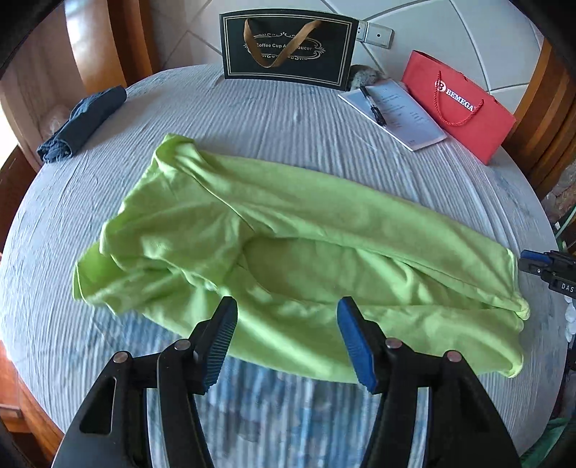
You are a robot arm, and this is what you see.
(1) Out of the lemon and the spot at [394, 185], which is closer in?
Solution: I can't spot any lemon.
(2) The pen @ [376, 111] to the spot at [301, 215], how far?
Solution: around 28.2 cm
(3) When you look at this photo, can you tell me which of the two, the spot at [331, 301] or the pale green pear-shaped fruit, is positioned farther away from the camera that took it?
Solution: This image doesn't seem to have a pale green pear-shaped fruit in it.
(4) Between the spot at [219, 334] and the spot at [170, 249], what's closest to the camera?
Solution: the spot at [219, 334]
